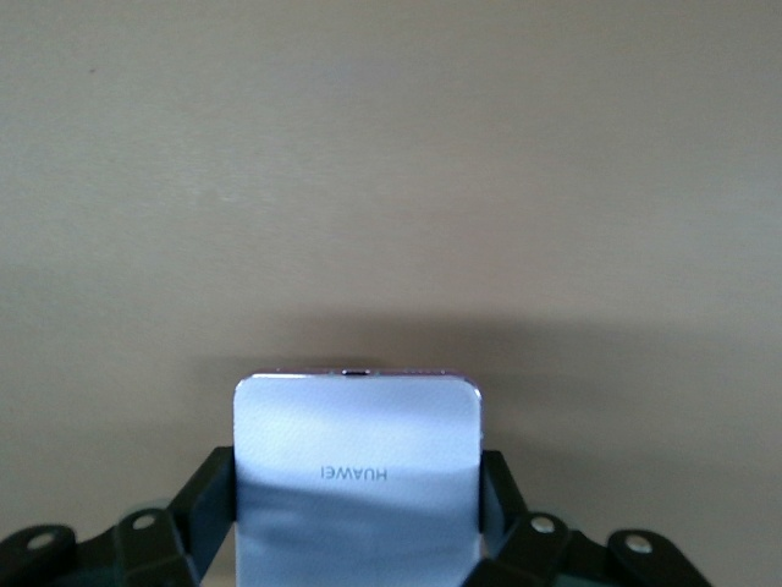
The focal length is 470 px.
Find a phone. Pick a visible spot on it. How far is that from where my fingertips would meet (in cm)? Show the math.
Where the fingertips would meet: pixel (362, 467), depth ≈ 16.4 cm
Phone: pixel (359, 461), depth ≈ 13.8 cm
Forward = object depth - fingertip depth = 13.8 - 16.4 = -2.6 cm
Right of the fingertips ≈ 0.1 cm
Down from the fingertips ≈ -1.1 cm
Straight-line distance = √(forward² + right² + down²) = √((-2.6)² + 0.1² + (-1.1)²) = 2.8 cm
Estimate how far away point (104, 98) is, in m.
0.174
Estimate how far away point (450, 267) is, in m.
0.181
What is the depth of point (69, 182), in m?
0.175
